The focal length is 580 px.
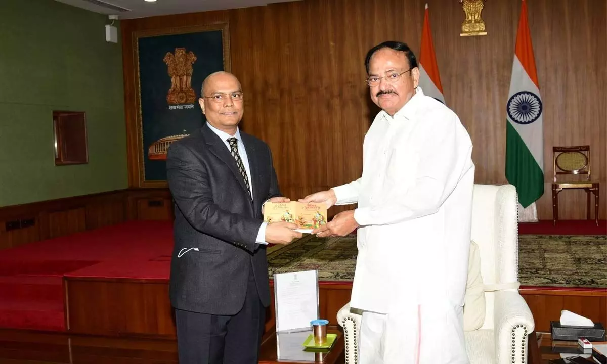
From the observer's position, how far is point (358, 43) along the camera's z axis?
759 centimetres

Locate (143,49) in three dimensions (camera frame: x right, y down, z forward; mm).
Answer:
(-2358, -1956, 8516)

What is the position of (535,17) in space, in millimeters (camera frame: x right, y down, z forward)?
(2808, -1993, 7000)

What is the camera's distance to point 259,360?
2580 millimetres

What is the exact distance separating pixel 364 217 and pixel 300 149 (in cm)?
597

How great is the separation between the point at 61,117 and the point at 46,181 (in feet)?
3.05

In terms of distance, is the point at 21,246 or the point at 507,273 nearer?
the point at 507,273

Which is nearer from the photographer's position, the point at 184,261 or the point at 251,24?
the point at 184,261

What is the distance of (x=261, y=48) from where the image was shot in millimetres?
8023

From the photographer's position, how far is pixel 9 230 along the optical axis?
6.48m

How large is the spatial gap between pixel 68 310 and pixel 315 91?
4.56 meters

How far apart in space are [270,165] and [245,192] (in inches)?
12.1

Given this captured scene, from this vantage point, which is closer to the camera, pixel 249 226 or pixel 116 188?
pixel 249 226

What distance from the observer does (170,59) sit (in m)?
8.37

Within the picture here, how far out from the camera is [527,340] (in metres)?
2.43

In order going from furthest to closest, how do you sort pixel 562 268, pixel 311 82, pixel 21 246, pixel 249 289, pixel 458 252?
pixel 311 82
pixel 21 246
pixel 562 268
pixel 249 289
pixel 458 252

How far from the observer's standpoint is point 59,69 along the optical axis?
7.33 m

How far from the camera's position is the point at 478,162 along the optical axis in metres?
7.28

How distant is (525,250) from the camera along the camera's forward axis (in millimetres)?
5164

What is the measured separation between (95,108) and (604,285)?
6.67 meters

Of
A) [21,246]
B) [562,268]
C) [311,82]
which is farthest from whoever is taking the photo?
[311,82]

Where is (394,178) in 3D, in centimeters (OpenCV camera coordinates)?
(32, -1, 201)

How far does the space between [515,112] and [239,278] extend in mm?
5483
